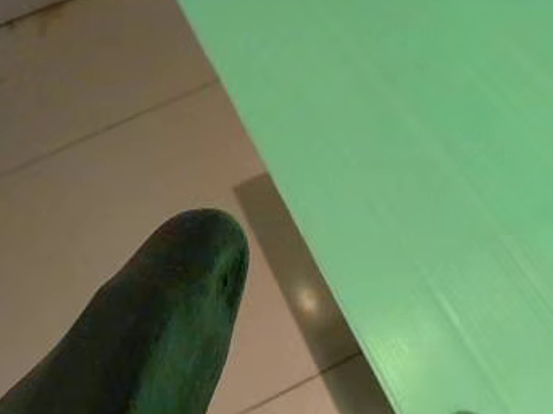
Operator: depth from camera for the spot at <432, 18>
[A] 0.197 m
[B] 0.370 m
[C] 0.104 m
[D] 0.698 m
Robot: B
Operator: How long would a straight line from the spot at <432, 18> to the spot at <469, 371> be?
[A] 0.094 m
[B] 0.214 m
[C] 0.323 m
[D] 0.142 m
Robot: B
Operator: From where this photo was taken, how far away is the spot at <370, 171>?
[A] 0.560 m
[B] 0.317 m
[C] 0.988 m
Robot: B
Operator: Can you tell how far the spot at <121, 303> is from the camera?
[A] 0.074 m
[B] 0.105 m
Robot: A
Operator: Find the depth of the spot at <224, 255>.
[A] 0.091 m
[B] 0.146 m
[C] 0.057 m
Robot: A
